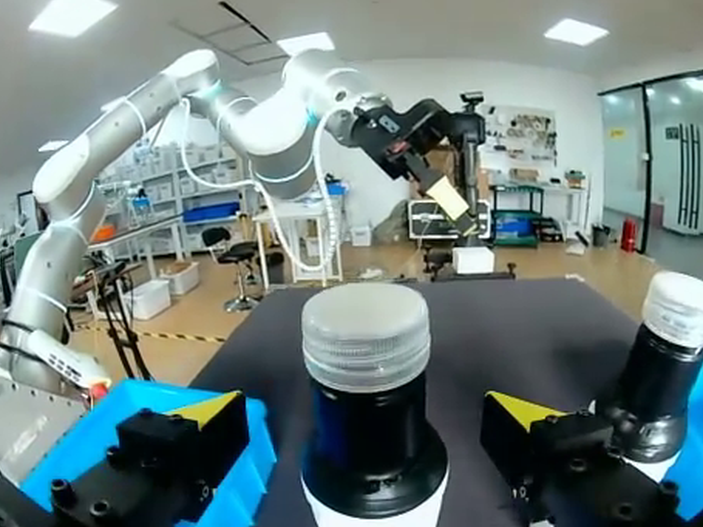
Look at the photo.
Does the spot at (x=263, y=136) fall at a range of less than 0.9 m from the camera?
Yes
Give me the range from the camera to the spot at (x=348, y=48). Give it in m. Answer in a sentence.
I'd estimate 3.46 m.
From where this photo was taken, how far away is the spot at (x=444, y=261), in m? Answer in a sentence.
That's 2.89 m.
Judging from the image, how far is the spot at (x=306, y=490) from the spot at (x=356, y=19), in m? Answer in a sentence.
The distance is about 3.68 m.
